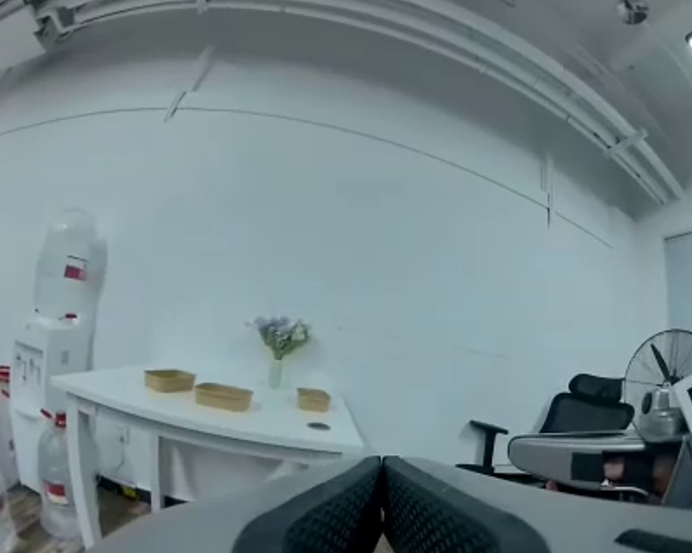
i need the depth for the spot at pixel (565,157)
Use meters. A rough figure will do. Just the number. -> 1.85
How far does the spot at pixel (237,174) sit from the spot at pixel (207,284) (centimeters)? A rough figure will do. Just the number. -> 60
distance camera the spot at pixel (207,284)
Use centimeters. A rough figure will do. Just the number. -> 123
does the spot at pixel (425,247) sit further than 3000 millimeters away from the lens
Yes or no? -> No
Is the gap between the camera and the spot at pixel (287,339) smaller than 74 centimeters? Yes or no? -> No
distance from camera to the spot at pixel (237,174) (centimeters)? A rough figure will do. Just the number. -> 138
